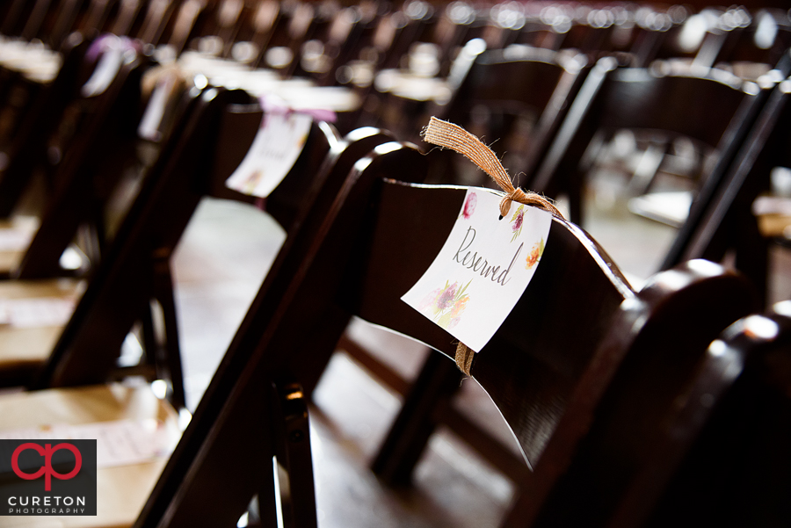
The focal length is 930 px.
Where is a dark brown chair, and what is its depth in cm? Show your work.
Pixel: (373, 293)
Edge pixels: (141, 517), (707, 263)
Size in pixels = sqrt((707 - 141)^2 + (517 - 263)^2) = 620 px
Real size: about 52.3 cm
Distance = focal length * real size / size in pixels = 930 * 52.3 / 620 = 78.5 cm
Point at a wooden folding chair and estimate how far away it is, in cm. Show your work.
Pixel: (504, 106)
Edge pixels: (402, 482), (528, 50)
Size in pixels = sqrt((528 - 402)^2 + (482 - 50)^2) = 450 px
Real size: about 72.7 cm
Distance = focal length * real size / size in pixels = 930 * 72.7 / 450 = 150.2 cm
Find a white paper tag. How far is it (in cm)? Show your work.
Pixel: (481, 267)
Edge pixels: (444, 327), (521, 204)
Size in pixels = sqrt((521 - 444)^2 + (327 - 204)^2) = 145 px
Real size: about 10.8 cm
Distance = focal length * real size / size in pixels = 930 * 10.8 / 145 = 69.3 cm
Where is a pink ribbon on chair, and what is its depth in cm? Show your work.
Pixel: (109, 45)
Edge pixels: (85, 52), (136, 41)
Size in pixels = sqrt((136 - 85)^2 + (52 - 41)^2) = 52 px
Real size: about 9.1 cm
Distance = focal length * real size / size in pixels = 930 * 9.1 / 52 = 162.8 cm
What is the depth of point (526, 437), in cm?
66.0
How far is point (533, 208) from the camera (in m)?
0.672
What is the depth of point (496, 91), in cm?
155.5
